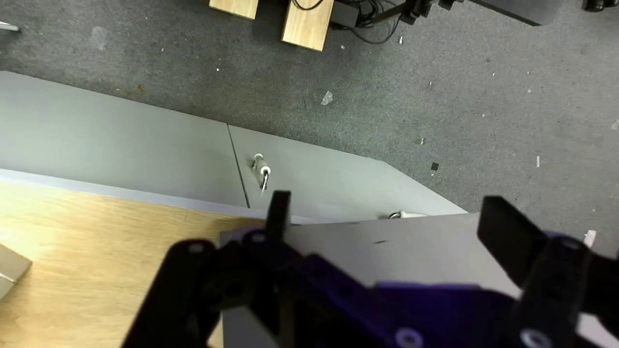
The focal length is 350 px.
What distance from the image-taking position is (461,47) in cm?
174.3

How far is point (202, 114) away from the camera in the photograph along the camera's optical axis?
149.2 centimetres

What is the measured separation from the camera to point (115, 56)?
1346 mm

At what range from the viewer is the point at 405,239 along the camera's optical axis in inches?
18.16

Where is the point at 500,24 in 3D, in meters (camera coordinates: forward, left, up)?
(1.767, -0.941, 0.751)

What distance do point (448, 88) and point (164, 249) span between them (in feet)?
5.495

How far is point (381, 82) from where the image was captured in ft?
5.517

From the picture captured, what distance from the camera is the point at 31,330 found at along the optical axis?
0.454 meters

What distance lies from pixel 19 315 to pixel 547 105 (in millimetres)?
2353

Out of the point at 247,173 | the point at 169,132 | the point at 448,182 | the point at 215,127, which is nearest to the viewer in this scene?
the point at 247,173

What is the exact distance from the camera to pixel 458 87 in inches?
70.96

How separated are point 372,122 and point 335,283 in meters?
1.686

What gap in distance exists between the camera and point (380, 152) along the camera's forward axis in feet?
5.847

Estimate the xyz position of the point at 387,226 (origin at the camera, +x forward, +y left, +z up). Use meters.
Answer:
(0.479, -0.102, -0.069)

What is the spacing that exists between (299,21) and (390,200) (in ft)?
2.619

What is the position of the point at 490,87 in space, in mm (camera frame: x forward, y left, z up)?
(1854, -935, 460)

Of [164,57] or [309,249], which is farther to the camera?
[164,57]

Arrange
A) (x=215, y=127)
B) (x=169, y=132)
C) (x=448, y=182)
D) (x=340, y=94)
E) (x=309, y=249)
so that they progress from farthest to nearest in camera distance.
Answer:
(x=448, y=182)
(x=340, y=94)
(x=215, y=127)
(x=169, y=132)
(x=309, y=249)

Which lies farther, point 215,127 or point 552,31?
point 552,31

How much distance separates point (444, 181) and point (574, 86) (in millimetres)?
923

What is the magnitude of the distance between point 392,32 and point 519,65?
2.501ft

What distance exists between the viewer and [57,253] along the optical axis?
0.434 m

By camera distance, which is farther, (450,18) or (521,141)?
(521,141)
